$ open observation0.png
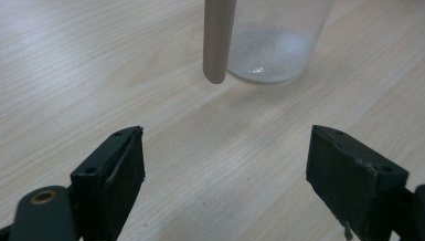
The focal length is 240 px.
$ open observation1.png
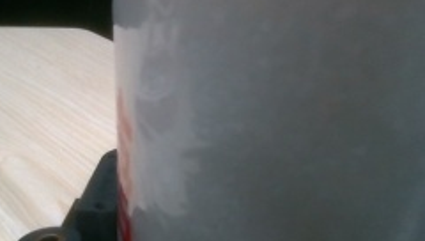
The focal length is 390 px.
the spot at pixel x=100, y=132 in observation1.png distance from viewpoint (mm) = 358
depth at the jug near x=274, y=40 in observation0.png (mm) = 163
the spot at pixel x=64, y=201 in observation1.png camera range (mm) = 252
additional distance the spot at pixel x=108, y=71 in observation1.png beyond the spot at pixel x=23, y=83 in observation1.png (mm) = 112
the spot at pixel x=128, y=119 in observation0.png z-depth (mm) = 167
